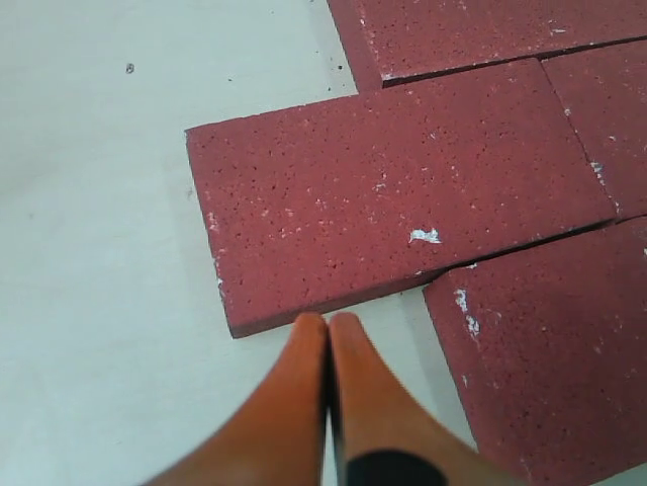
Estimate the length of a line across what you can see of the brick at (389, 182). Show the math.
Physical size ~ 23.4 cm
Edges: (208, 234), (571, 131)
Apparent size = sqrt((571 - 208)**2 + (234 - 131)**2) = 377 px
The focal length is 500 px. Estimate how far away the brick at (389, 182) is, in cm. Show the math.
Distance = focal length * physical size / apparent size = 500 * 23.4 / 377 = 31.0 cm
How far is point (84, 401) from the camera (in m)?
0.28
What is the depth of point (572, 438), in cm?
25.2
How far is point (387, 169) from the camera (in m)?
0.29
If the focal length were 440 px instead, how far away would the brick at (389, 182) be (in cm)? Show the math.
Distance = focal length * physical size / apparent size = 440 * 23.4 / 377 = 27.3 cm
